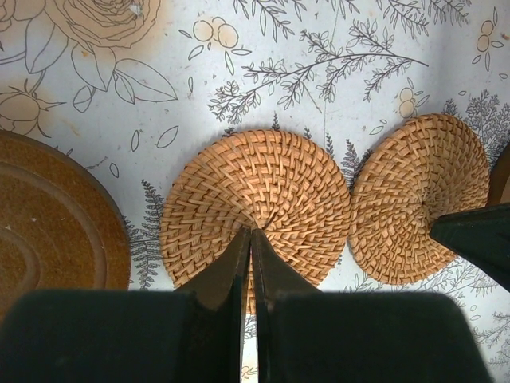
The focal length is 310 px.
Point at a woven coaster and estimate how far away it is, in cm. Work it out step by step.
Pixel: (427, 171)
Edges: (372, 276), (461, 122)
Size in pixels = sqrt((461 - 372)^2 + (276 - 122)^2) = 178 px
Actual size: about 10.4 cm
Depth = focal length * actual size / size in pixels = 310 * 10.4 / 178 = 18.1 cm
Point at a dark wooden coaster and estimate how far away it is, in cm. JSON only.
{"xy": [64, 238], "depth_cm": 12.2}
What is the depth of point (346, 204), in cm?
16.4
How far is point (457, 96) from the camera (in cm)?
17.9
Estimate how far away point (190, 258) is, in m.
0.144
